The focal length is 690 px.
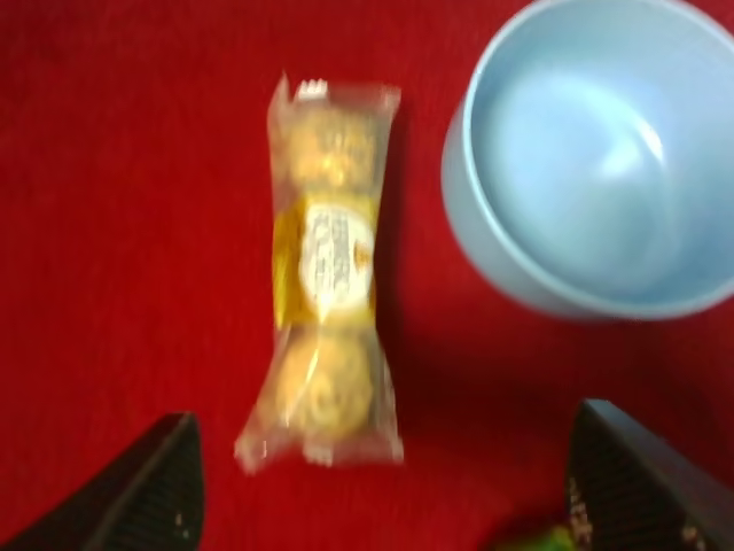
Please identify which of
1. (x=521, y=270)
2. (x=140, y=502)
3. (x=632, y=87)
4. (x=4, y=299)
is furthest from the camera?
(x=632, y=87)

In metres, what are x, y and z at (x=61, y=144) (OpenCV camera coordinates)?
(-0.111, -0.048, 0.250)

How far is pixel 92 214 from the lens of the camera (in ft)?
0.814

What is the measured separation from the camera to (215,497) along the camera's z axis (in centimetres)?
23.9

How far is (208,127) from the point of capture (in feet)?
0.853

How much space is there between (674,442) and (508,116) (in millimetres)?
141

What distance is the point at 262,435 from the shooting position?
0.735 ft

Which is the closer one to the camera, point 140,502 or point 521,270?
point 140,502

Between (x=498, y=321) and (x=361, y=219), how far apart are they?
73 mm

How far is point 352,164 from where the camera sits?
233mm

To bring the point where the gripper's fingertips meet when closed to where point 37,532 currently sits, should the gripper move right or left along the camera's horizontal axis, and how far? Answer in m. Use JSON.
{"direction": "left", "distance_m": 0.044}

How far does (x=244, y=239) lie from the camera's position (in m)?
0.255

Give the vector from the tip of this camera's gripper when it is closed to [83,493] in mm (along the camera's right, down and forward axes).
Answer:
(-42, -2, -32)

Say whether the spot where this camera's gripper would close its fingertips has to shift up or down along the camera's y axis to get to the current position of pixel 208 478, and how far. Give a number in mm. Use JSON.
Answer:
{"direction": "down", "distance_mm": 38}

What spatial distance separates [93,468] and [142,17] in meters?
0.164

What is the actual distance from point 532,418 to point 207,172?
15.2cm

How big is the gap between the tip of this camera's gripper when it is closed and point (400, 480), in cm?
13.3

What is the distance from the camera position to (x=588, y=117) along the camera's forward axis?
28.2 centimetres

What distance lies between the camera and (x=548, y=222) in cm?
27.4

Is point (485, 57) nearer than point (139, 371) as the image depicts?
Yes

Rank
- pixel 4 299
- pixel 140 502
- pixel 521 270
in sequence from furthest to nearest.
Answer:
1. pixel 4 299
2. pixel 521 270
3. pixel 140 502

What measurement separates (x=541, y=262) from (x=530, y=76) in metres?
0.073

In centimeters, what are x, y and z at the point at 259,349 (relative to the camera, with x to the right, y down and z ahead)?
(-4.1, 2.5, 25.0)

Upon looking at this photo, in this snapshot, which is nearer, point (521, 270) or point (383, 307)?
point (521, 270)

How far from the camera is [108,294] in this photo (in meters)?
0.245

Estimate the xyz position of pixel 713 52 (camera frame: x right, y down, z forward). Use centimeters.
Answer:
(11.7, -7.8, 24.2)
